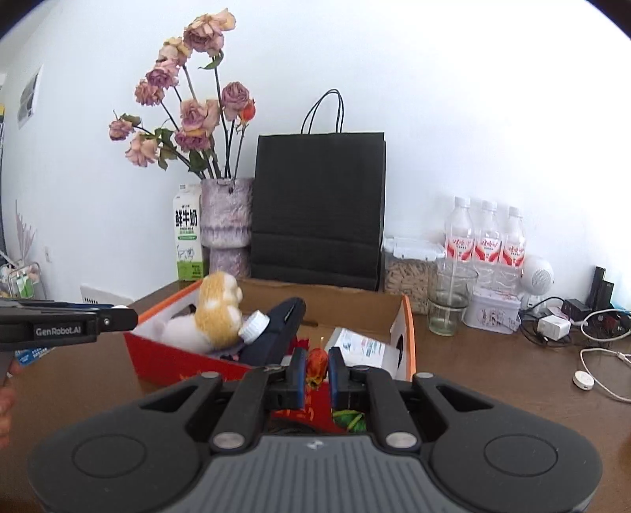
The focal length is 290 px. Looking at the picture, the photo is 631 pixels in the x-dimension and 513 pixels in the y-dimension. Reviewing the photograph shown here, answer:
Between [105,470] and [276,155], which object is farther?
[276,155]

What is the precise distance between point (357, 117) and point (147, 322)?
55.2 centimetres

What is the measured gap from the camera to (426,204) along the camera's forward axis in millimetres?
570

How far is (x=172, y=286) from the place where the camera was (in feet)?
2.100

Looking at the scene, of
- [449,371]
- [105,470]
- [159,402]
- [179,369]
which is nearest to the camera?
[105,470]

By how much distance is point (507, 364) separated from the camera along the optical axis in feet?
1.196

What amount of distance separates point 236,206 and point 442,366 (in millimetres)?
481

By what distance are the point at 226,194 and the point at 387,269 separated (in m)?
0.351

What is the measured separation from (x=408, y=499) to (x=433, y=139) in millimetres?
631

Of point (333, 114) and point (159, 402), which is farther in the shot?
point (333, 114)

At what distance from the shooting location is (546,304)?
1.676ft

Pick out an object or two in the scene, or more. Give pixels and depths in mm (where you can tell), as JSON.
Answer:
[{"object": "dark blue cloth", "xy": [276, 331], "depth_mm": 322}, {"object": "glass", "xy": [449, 304]}, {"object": "tin", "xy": [493, 312], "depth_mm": 461}, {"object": "orange plush toy", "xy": [218, 312], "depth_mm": 334}, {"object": "small orange-red dried flower", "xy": [316, 365]}]

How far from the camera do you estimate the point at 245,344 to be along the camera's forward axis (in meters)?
0.340

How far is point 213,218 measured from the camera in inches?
22.60

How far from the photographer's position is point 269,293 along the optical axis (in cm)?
48.6

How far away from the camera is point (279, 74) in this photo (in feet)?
1.817

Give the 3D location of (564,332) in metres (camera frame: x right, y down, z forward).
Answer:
(0.484, 0.093, 0.414)

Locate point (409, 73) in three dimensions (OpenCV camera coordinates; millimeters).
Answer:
(198, -449, 484)
